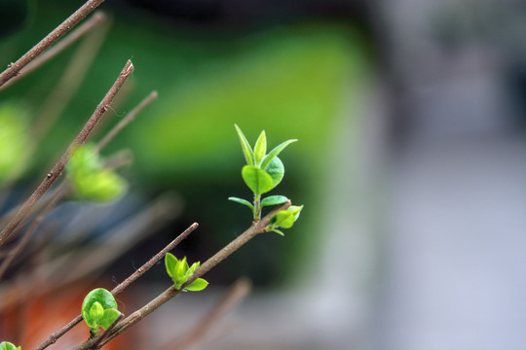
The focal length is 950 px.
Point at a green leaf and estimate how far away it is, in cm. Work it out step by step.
Pixel: (93, 176)
Endpoints: (72, 152), (116, 198)
Size in the image = √((116 − 72)² + (198 − 152)²) = 64 px
True size ≈ 3.0 cm
Depth = focal length × true size / size in the image = 950 × 3.0 / 64 = 44.5 cm
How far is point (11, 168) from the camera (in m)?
0.465
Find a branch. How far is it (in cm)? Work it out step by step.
Pixel: (126, 121)
Endpoints: (96, 149), (156, 91)
Size in the image = √((156 − 96)² + (149 − 91)²) = 83 px
True size ≈ 3.3 cm
Depth = focal length × true size / size in the image = 950 × 3.3 / 83 = 37.8 cm
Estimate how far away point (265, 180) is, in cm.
30.8
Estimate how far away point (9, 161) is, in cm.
46.3
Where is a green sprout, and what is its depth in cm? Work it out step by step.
Pixel: (265, 181)
Endpoints: (237, 125), (281, 234)
Size in the image = √((281 − 237)² + (234 − 125)²) = 118 px
True size ≈ 3.9 cm
Depth = focal length × true size / size in the image = 950 × 3.9 / 118 = 31.4 cm
